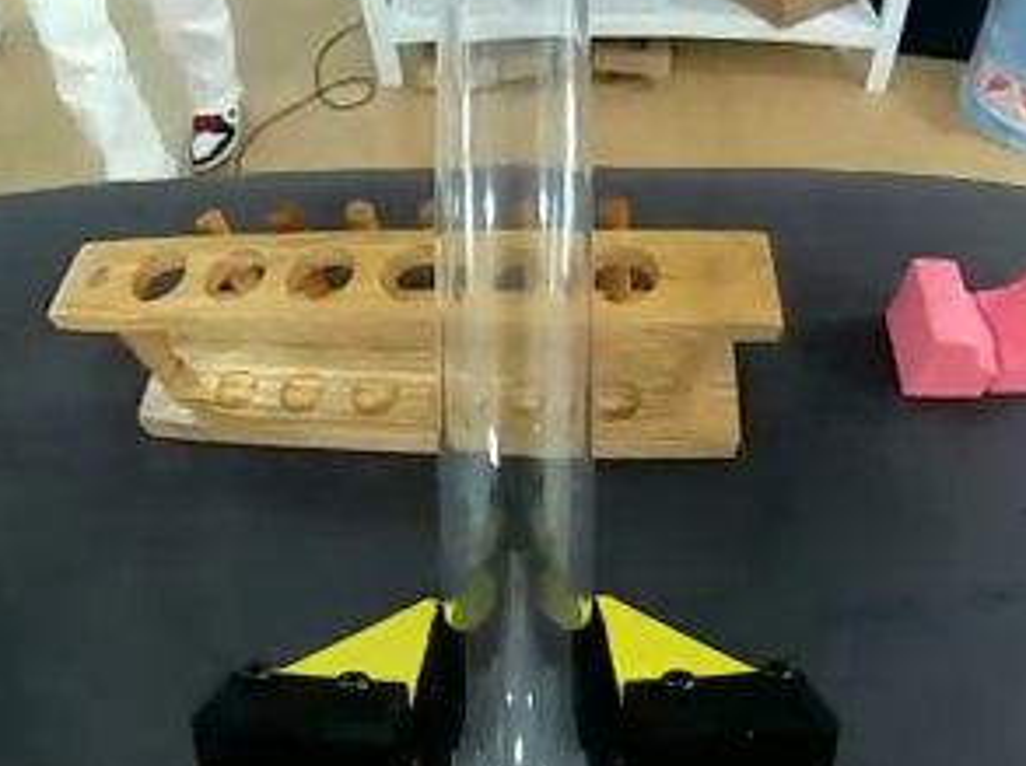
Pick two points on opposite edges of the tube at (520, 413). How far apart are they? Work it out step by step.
Physical size ~ 2.0 cm
Edges: (442, 415), (589, 413)
Apparent size = sqrt((589 - 442)**2 + (415 - 413)**2) = 147 px
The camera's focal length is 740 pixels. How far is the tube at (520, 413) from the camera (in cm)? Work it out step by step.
Distance from the camera = focal length * physical size / apparent size = 740 * 2.0 / 147 = 10.1 cm
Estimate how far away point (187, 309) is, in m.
0.215
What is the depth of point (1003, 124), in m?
1.391
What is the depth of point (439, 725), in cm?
8.6
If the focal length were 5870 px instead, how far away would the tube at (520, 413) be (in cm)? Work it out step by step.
Distance from the camera = focal length * physical size / apparent size = 5870 * 2.0 / 147 = 79.9 cm
